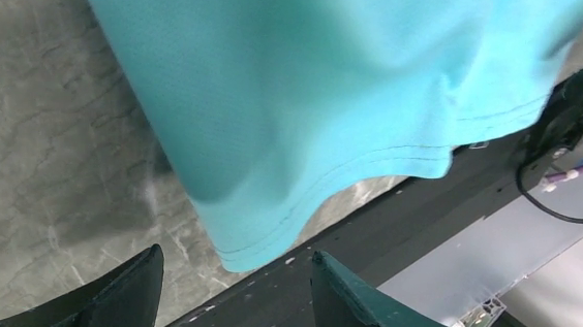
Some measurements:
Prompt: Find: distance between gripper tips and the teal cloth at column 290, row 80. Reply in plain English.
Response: 2.6in.

